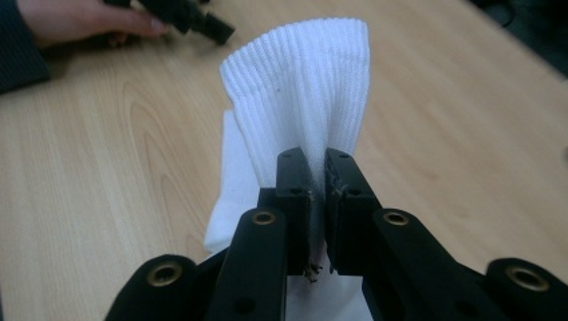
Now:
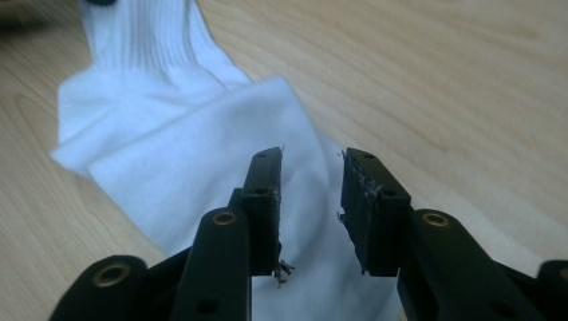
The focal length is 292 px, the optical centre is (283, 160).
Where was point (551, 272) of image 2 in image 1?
on the gripper
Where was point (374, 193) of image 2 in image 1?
on the gripper
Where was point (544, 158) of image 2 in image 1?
out of view
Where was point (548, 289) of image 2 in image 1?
on the gripper
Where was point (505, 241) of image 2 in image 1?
out of view
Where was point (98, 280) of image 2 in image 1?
on the gripper
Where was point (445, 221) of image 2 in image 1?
on the gripper
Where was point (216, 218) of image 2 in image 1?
on the gripper
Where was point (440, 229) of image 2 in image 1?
on the gripper
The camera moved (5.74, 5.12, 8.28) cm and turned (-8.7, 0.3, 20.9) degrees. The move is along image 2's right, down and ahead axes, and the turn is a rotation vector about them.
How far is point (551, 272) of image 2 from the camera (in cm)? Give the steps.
Match in image 1: it moves with the camera, so can't triangulate
Estimated depth ≈ 5.6 cm
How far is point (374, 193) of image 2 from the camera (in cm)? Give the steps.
Match in image 1: it moves with the camera, so can't triangulate
Estimated depth ≈ 7.5 cm
